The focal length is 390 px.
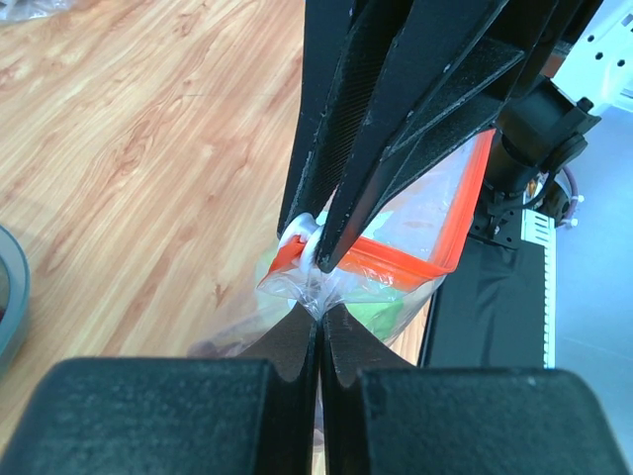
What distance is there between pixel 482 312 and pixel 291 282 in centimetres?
34.9

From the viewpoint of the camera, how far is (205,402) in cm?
3.1

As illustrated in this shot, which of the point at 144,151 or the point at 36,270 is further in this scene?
the point at 144,151

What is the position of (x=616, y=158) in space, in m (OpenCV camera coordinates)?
(0.433, -0.120, 0.562)

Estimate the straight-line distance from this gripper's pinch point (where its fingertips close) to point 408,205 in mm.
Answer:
50

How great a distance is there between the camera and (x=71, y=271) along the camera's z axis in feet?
1.177

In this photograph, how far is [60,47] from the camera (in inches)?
19.26

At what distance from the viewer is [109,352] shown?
0.332 m

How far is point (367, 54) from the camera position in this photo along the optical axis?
8.8 cm

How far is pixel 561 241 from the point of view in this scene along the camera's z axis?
469mm

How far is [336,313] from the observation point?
0.110 meters

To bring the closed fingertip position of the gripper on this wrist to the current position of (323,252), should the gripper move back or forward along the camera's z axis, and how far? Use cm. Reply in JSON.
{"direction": "back", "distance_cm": 4.2}

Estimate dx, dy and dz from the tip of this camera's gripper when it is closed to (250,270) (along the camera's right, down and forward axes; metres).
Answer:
(-0.072, 0.010, 0.241)

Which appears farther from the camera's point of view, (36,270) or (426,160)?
(36,270)

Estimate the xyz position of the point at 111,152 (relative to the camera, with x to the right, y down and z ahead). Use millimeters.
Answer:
(-237, -98, 427)

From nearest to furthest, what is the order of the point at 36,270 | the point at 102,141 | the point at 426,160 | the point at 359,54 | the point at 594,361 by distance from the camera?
1. the point at 359,54
2. the point at 426,160
3. the point at 36,270
4. the point at 594,361
5. the point at 102,141

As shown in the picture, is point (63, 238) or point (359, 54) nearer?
point (359, 54)

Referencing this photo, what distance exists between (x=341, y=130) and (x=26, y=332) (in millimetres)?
364

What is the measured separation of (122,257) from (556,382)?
0.404 metres

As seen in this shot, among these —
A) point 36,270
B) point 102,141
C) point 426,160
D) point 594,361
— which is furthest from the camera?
point 102,141

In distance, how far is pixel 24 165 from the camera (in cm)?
40.2

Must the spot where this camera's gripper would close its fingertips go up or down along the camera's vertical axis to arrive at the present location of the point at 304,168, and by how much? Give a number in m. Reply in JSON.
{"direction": "up", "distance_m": 0.039}

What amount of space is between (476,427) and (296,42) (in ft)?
2.057

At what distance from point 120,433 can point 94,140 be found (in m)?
0.487

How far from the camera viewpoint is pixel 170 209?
0.407 m

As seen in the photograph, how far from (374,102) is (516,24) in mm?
43

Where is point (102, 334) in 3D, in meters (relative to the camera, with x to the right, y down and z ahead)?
(-0.195, 0.084, 0.338)
